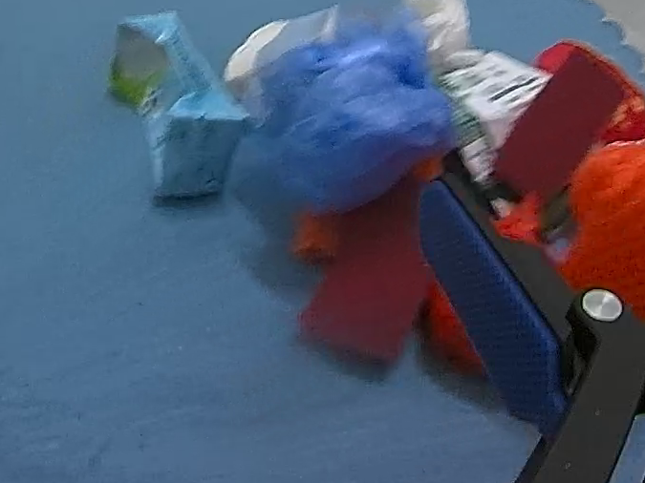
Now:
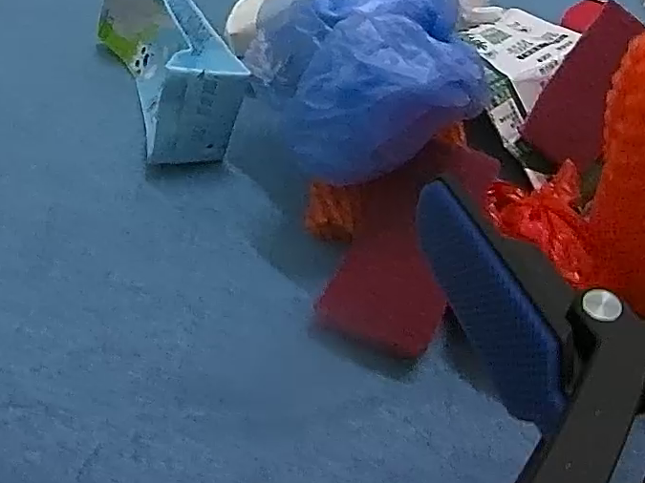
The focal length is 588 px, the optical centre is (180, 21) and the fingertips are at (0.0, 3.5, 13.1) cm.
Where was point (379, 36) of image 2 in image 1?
[355, 86]
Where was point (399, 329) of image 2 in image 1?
[374, 339]
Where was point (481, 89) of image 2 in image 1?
[449, 130]
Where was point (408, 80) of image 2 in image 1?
[378, 124]
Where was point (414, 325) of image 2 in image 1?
[386, 335]
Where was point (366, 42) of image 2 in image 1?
[343, 91]
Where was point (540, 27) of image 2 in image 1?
[514, 69]
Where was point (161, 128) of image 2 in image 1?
[166, 164]
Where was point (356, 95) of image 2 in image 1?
[334, 137]
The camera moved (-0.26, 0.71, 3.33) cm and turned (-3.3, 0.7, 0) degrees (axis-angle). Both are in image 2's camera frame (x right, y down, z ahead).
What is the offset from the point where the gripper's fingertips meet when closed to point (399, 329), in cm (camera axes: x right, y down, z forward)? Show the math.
In image 1: (374, 339)
Lens distortion: too large to triangulate
Estimated depth ≈ 17.1 cm
Right of the camera ≈ 7.5 cm
Down from the camera ≈ 10.6 cm
Offset = (right, down, depth) - fingertips = (7.5, 10.6, 17.1) - (0.0, 3.5, 13.1) = (7.5, 7.1, 4.0) cm
Is that point where the fingertips would close? no
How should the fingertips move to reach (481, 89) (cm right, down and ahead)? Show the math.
In image 1: (449, 130)
Lens distortion: too large to triangulate
Estimated depth ≈ 20.8 cm
Right of the camera ≈ 11.8 cm
Down from the camera ≈ 2.7 cm
Offset = (right, down, depth) - fingertips = (11.8, 2.7, 20.8) - (0.0, 3.5, 13.1) = (11.8, -0.8, 7.7) cm
Is that point where the fingertips would close? no
